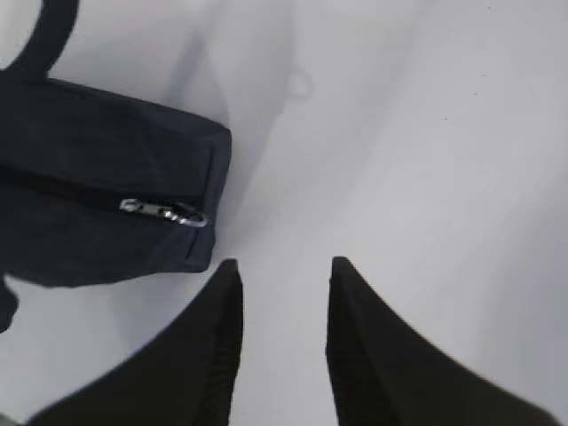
**Question:** Compute the depth of pixel (275, 222) in camera coordinates. In centimetres, please. Reply in plain English.
**Answer:** It's about 37.3 cm away.

**Question:** What depth would a depth sensor at the camera report for pixel (184, 136) in centimetres? Reply in plain English.
**Answer:** It's roughly 25.1 cm from the lens.

**Question:** In the actual world, pixel (349, 197) is how far from pixel (193, 316) in centimetres? Reply in plain English.
**Answer:** 28.9 cm

**Question:** Okay, how far behind pixel (193, 316) does pixel (188, 168) sit in centimetres? Reply in plain English.
**Answer:** That's about 17.6 cm.

**Question:** Need depth of pixel (546, 65) from the camera. In centimetres, please. Reply in plain English.
**Answer:** 35.0 cm or so.

**Question:** Estimate the distance that separates pixel (188, 168) and pixel (245, 269). In centimetres, please. Reply in plain English.
**Answer:** roughly 14.0 cm

**Question:** how far away is pixel (245, 269) from the camera in this shot
In centimetres, please. Reply in plain English.
**Answer:** About 37.6 cm from the camera.

**Question:** 59 cm — is pixel (349, 197) closer than that to the camera?
**Answer:** Yes

